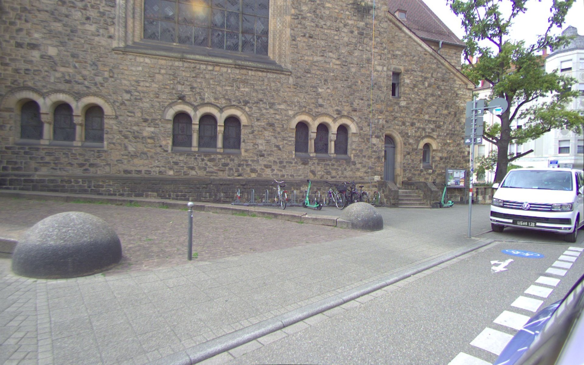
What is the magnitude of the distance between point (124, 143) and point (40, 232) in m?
8.70

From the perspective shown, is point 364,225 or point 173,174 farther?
point 173,174

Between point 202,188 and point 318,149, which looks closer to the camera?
point 202,188

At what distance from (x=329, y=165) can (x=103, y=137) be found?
9.46m

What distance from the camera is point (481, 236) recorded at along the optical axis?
315 inches

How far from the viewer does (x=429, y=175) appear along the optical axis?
17049 mm

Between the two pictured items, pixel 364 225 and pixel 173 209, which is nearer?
pixel 364 225

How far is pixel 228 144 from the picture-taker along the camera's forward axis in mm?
13337

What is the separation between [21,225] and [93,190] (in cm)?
676

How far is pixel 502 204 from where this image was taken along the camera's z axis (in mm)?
8543

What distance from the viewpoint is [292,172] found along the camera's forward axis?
13.7 meters

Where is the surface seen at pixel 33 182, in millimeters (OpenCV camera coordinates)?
(-9235, 137, 10961)

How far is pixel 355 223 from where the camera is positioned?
8.54 meters

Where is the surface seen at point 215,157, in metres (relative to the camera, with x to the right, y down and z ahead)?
(-3.07, -0.87, 12.81)

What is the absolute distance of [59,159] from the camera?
1120cm

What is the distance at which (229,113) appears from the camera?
511 inches

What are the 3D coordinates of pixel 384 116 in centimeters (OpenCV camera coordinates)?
(480, -298, 1500)

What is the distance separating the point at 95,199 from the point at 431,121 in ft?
54.2

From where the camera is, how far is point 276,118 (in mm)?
13491

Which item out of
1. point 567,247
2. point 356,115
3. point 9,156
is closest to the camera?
point 567,247

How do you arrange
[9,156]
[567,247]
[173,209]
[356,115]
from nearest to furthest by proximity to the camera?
1. [567,247]
2. [173,209]
3. [9,156]
4. [356,115]

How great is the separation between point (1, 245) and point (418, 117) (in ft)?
56.9

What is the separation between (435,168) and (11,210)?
18.0 metres
